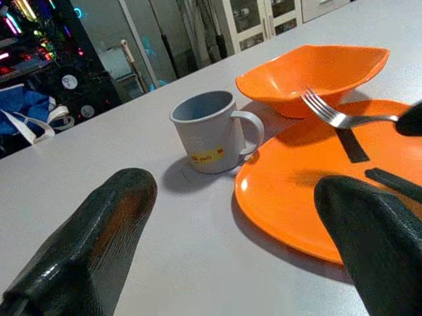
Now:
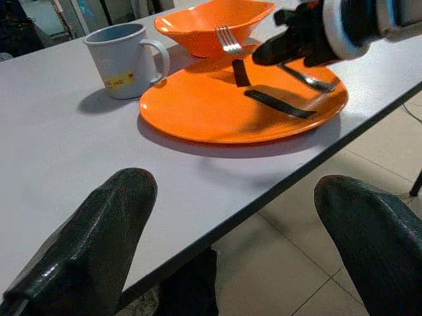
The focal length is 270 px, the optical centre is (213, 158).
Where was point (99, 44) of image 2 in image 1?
[187, 123]
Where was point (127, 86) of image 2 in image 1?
[215, 161]
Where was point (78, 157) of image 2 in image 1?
[169, 261]
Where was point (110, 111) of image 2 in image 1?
[197, 191]
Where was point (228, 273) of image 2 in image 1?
out of view
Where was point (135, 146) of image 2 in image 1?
[236, 251]
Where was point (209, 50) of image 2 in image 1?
[303, 113]
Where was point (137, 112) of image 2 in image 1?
[229, 195]
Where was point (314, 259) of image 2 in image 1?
out of view
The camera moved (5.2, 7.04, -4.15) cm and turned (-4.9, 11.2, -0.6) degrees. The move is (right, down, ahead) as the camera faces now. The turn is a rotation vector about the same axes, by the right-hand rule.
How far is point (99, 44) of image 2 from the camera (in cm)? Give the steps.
Same point in image 1: (187, 123)
Lens distortion: small
Without the rotation = (187, 123) rotated by (4.9, -11.2, 0.6) degrees = (132, 97)
Shift in y = 97 - 44 = 53 px
Pixels from centre = 97 - 158 = -61 px
Depth = (focal length * move down - pixels from centre * move ahead) / shift = (270 * 7.04 - (-61) * (-4.15)) / 53 = (1900.8 - 253.15) / 53 = 1647.65 / 53 = 31.1 cm
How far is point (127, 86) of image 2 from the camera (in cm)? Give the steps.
Same point in image 1: (215, 161)
Lens distortion: small
Without the rotation = (215, 161) rotated by (4.9, -11.2, 0.6) degrees = (162, 137)
Shift in y = 137 - 86 = 51 px
Pixels from centre = 137 - 158 = -21 px
Depth = (focal length * move down - pixels from centre * move ahead) / shift = (270 * 7.04 - (-21) * (-4.15)) / 51 = (1900.8 - 87.15) / 51 = 1813.65 / 51 = 35.6 cm
